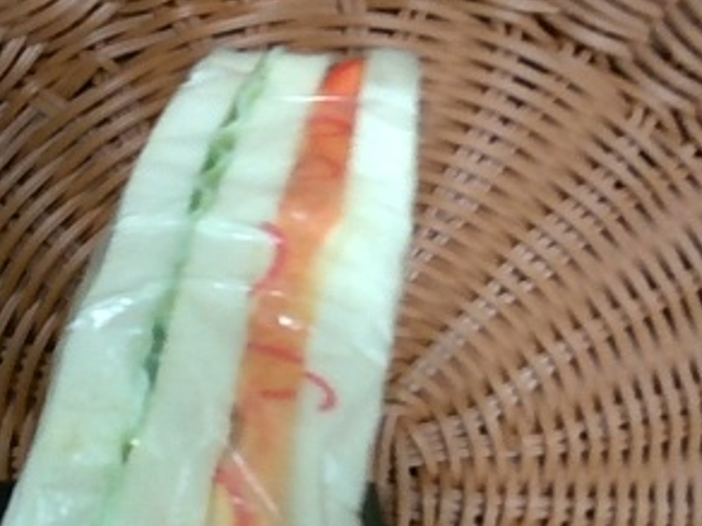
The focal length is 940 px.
Question: Give the depth of the woven basket floor at (633,118) relative to the camera.
Answer: 216 millimetres

Question: Can you tell how far the surface at (32,402) is from the camera?
Answer: 211 millimetres

Question: how far away is the surface at (676,522) from the camera in this shot
Answer: 228 millimetres

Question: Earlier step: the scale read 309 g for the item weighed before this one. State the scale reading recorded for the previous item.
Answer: 309 g

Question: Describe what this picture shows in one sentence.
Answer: A wrapped white-bread sandwich with green and orange-red fillings lies on a brown woven surface that looks like the inside of a basket.

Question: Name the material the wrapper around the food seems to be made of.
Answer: Clear plastic film

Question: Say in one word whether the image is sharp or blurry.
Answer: Blurry

Question: For this image, determine the depth of the sandwich at (236,356).
Answer: 147 millimetres

